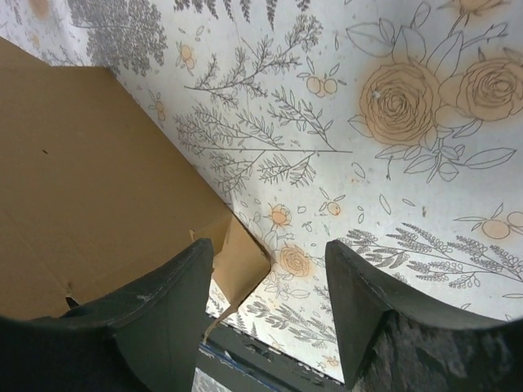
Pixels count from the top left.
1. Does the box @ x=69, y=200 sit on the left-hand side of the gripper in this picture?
Yep
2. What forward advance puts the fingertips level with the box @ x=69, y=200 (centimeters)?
5.3 centimeters
